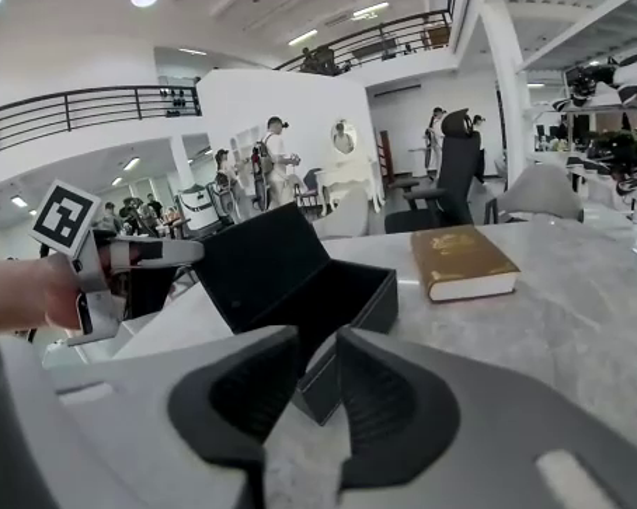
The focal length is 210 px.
Is the point at column 465, row 258 less than 3 feet from the camera? (Y/N)

Y.

What's the camera depth reading for the point at column 389, row 178?

That's 15.0 feet.

distance camera the point at column 319, row 204

Looks like 12.9 feet.

What's the camera's distance to the point at column 212, row 98?

It's about 12.3 feet away.

Is the point at column 476, row 192 nearer the camera than the point at column 169, row 104, or is it the reverse?

The point at column 476, row 192, by the look of it.

Along the viewing direction, how far away is the point at column 298, row 187?

I'd say 12.6 feet.

